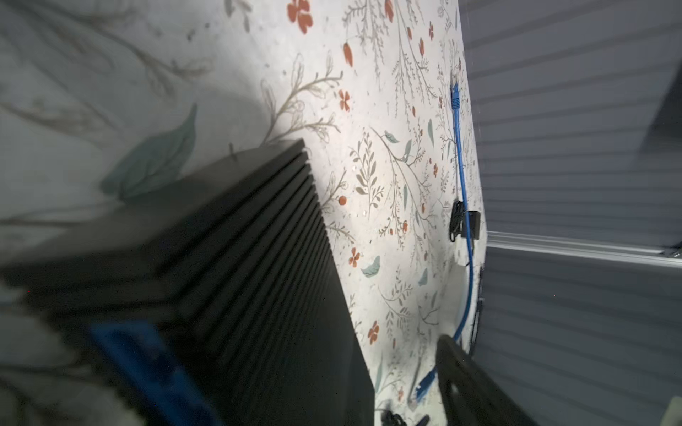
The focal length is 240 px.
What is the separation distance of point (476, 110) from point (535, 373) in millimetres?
672

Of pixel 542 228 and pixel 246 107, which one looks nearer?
pixel 246 107

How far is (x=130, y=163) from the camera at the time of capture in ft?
0.219

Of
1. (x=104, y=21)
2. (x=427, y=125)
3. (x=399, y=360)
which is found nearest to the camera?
(x=104, y=21)

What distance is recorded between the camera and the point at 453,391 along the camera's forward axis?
0.080 metres

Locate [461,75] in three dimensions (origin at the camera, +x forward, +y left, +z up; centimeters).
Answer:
(38.8, -19.5, 20.9)

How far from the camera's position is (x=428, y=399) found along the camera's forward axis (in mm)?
325

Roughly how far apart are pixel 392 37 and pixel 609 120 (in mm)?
517

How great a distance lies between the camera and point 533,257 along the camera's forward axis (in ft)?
2.575

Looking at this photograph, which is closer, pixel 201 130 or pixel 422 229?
pixel 201 130

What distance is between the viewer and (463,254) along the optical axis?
48.2 centimetres

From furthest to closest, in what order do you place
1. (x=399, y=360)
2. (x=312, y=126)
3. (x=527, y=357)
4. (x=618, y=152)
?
(x=527, y=357)
(x=618, y=152)
(x=399, y=360)
(x=312, y=126)

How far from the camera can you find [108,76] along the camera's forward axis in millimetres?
62

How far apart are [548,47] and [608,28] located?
0.212 ft

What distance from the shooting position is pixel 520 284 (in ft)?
2.509

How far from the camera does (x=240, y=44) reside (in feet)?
0.297

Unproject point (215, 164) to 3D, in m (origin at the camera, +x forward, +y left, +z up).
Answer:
(0.083, 0.044, 0.016)

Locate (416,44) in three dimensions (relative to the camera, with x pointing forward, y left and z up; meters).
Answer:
(0.230, -0.073, 0.152)

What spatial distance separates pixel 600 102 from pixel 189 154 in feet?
2.083

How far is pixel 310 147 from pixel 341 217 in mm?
44

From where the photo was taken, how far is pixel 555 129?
1.605ft

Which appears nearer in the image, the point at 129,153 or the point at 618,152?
the point at 129,153

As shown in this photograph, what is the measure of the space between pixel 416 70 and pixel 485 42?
293mm
